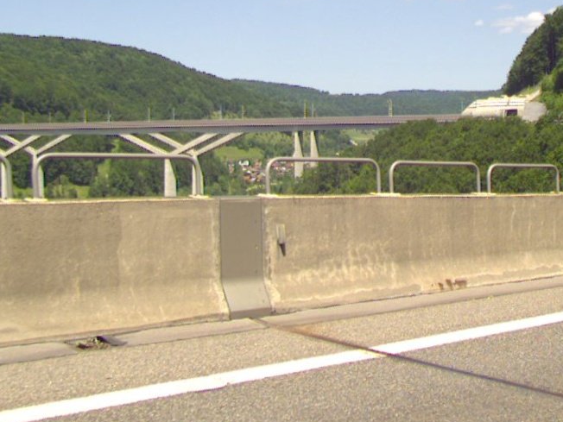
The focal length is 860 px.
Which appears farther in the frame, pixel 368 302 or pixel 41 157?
pixel 368 302

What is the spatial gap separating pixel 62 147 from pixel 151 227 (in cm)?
110

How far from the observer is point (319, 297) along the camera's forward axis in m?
9.23

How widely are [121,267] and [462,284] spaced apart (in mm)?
4531

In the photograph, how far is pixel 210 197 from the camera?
8.59 metres

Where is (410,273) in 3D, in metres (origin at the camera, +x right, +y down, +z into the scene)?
(1.54, 0.71, 10.16)

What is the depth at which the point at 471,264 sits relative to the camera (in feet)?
35.6

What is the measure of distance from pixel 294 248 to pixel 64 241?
2.55 metres

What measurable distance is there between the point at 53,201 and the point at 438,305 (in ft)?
13.5

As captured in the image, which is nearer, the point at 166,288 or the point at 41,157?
the point at 41,157

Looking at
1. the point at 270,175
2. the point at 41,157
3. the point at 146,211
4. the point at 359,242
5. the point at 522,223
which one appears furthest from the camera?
the point at 522,223

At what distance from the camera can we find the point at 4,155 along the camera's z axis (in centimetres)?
731

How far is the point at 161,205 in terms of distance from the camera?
8254 millimetres

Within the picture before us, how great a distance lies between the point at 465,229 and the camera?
35.9ft

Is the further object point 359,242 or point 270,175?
point 359,242

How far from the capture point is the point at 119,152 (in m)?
8.13

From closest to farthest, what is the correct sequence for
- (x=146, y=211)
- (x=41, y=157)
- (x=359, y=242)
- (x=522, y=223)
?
(x=41, y=157)
(x=146, y=211)
(x=359, y=242)
(x=522, y=223)

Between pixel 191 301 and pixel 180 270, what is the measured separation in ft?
1.01

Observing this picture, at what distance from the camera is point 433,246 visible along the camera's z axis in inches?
414

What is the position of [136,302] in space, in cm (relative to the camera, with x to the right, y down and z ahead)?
(-131, 80, 802)

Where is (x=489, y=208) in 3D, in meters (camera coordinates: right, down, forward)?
(2.76, -0.03, 11.22)

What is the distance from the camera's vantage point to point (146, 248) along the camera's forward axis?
26.8ft

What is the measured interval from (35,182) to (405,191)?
4.49 m
